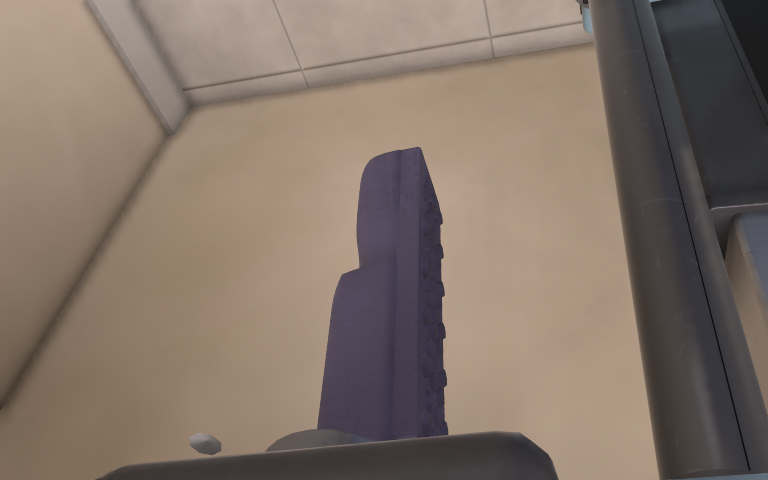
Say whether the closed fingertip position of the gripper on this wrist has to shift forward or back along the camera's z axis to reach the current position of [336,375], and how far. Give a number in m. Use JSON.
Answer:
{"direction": "back", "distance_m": 0.034}

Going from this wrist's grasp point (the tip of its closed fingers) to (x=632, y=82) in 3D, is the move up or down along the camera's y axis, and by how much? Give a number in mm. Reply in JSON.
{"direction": "up", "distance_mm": 105}

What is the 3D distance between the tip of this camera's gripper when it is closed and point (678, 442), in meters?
0.236

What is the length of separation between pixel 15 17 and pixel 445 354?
3.234ft

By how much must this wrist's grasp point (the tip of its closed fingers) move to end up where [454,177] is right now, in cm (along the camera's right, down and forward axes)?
(12.1, -10.4, 106.1)

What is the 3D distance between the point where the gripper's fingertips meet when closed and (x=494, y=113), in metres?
1.210

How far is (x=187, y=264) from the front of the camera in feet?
3.973

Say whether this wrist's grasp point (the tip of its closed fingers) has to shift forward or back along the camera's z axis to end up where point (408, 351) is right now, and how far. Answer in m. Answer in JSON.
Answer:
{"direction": "back", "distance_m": 0.034}

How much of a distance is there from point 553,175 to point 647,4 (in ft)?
1.852

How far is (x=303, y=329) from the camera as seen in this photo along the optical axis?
1.018m

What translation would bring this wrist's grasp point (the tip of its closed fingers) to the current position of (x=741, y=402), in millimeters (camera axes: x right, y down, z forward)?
(153, 86, 173)

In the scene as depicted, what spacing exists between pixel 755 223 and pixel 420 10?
1057 millimetres

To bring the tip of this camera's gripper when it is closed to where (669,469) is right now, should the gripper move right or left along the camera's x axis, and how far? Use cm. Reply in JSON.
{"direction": "right", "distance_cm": 12.0}

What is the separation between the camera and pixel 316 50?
1.485m

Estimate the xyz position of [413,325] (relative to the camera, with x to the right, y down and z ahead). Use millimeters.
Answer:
(4, 12, 87)

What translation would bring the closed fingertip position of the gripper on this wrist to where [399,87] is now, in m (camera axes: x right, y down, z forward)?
(0.026, -0.335, 1.333)

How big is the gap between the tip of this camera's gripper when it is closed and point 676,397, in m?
0.241

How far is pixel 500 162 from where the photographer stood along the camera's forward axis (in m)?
1.174

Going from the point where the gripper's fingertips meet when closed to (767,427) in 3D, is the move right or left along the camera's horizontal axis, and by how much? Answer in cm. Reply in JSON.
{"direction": "right", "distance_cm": 16.4}

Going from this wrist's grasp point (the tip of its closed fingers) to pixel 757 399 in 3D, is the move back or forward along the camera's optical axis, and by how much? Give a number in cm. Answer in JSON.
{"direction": "forward", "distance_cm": 17.9}
